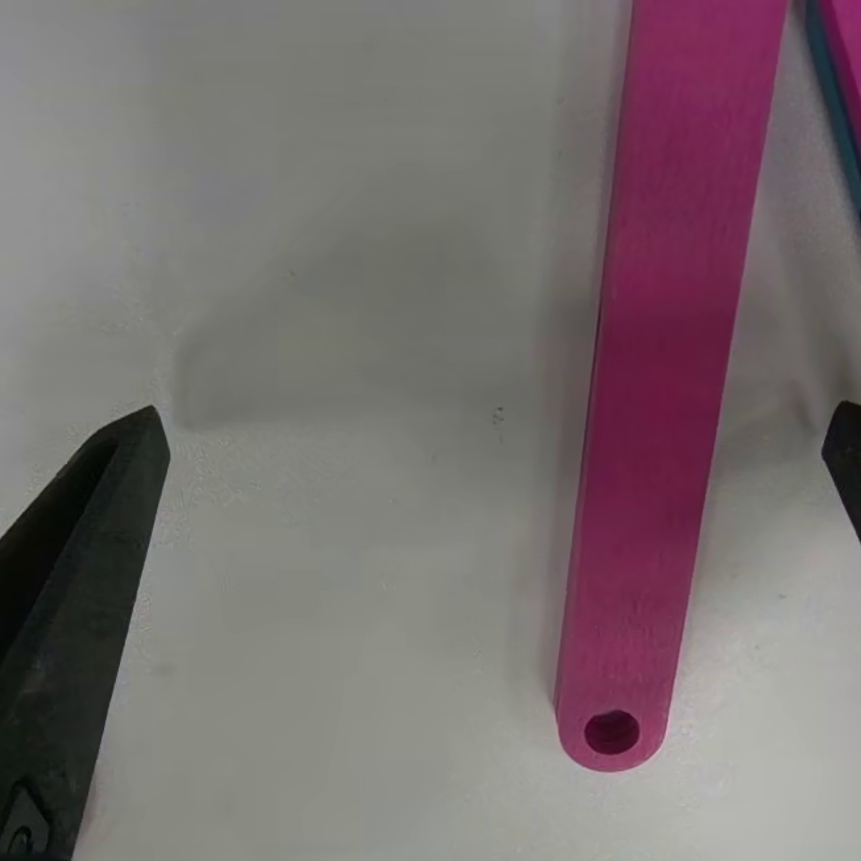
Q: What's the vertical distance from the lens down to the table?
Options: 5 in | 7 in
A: 5 in
